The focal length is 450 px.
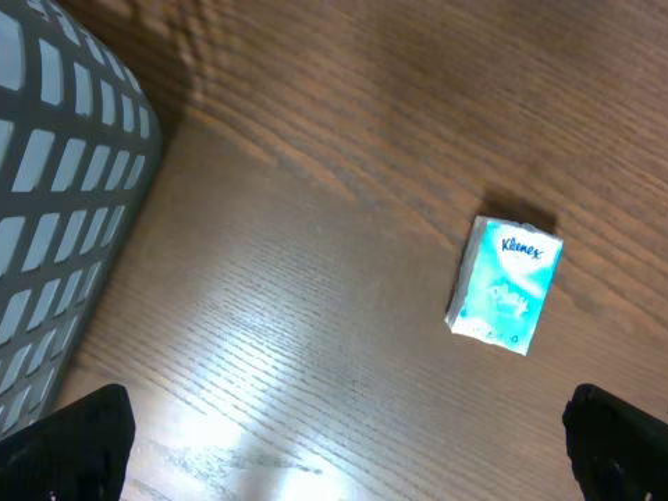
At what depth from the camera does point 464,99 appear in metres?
0.291

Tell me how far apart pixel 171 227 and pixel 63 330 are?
3.59 inches

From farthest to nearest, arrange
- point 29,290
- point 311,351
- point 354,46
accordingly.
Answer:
point 311,351 > point 354,46 > point 29,290

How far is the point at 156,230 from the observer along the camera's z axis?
1.024 ft

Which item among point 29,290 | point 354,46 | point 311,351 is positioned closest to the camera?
point 29,290

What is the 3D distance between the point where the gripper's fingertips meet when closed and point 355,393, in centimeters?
23.0

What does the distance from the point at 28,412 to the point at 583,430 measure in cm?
30.0

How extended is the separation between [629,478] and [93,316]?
33.1 centimetres

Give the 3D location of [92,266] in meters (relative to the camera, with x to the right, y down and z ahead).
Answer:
(-0.137, 0.009, 0.259)

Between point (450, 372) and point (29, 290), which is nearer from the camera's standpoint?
point (29, 290)

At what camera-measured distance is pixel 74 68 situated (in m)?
0.175

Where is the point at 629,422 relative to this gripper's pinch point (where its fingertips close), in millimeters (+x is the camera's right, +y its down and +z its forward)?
(47, -6, -23)

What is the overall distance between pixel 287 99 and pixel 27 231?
17.6 cm

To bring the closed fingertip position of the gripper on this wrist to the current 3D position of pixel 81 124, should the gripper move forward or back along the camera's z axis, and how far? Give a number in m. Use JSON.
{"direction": "forward", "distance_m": 0.088}

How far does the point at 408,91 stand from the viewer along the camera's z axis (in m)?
0.293

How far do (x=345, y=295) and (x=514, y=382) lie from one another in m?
0.131

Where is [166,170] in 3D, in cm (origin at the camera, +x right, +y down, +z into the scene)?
(-11.3, -5.4, 30.7)

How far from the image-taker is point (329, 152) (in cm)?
30.0

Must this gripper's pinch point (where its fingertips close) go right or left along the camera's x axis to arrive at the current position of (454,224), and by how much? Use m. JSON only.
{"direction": "right", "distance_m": 0.079}

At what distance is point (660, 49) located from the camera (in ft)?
0.920

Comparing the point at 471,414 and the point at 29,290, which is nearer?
the point at 29,290

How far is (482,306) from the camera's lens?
271 millimetres

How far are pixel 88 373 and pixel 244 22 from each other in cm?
26.6

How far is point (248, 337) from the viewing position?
12.43 inches

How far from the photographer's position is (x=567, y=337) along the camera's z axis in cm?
30.2

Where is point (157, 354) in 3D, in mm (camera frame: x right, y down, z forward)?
(-124, 73, 321)
